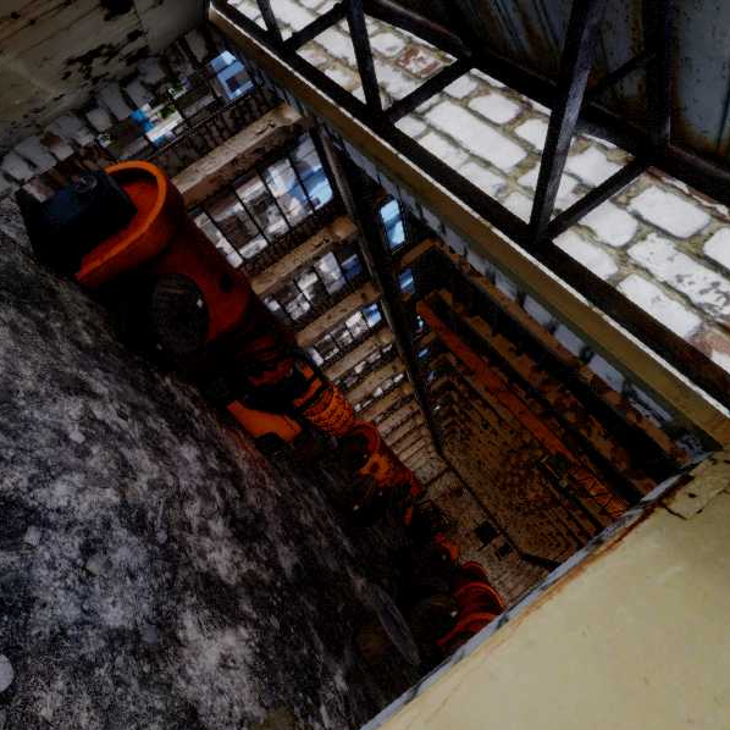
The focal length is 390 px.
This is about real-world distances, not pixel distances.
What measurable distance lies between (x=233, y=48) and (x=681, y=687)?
5.52 meters

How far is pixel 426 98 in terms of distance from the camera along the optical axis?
2776mm

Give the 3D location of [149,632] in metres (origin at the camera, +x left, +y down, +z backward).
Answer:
(1.92, 2.39, -3.48)

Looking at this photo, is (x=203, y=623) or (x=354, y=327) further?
(x=354, y=327)

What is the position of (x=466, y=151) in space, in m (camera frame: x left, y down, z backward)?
(-0.66, -1.36, -2.51)

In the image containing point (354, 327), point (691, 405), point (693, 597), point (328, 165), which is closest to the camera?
point (693, 597)

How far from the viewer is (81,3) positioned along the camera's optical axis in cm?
236

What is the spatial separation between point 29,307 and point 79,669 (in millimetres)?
4677

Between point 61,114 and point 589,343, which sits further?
point 61,114

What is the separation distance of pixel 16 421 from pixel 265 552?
4112mm

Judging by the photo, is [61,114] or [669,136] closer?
[669,136]

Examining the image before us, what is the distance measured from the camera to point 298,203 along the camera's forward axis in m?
42.7

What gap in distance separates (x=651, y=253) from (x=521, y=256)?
61 cm

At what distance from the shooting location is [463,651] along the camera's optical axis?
1.64m

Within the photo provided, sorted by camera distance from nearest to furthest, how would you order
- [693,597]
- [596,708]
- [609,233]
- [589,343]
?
[596,708] < [693,597] < [589,343] < [609,233]

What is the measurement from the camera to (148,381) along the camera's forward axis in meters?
6.95

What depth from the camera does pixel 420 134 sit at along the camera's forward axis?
2670 mm

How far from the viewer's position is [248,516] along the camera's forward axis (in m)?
6.79

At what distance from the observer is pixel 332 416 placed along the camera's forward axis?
18.1 metres

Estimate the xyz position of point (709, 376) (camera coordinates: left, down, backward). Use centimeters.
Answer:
(-143, 5, -159)

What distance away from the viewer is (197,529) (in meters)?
5.49

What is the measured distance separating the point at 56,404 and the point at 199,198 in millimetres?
8251

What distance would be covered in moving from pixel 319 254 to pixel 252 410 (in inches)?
308
